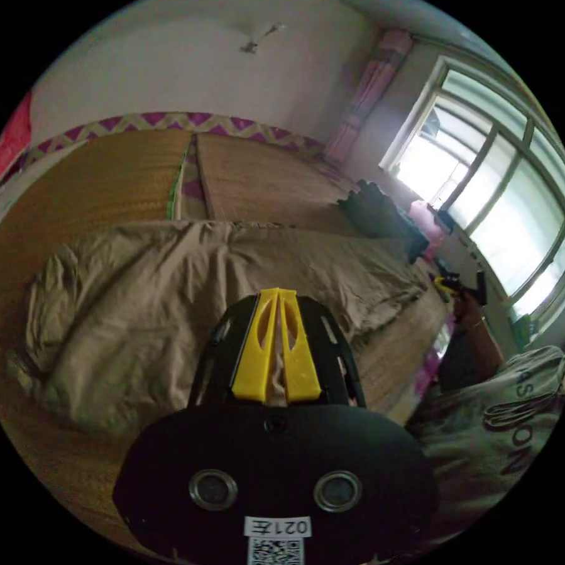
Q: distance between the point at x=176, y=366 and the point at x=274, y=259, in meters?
0.345 meters
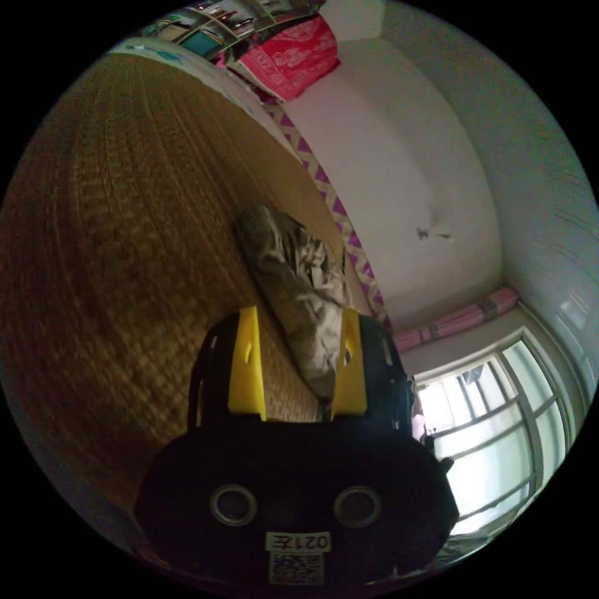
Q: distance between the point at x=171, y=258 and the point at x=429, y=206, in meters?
2.829 meters
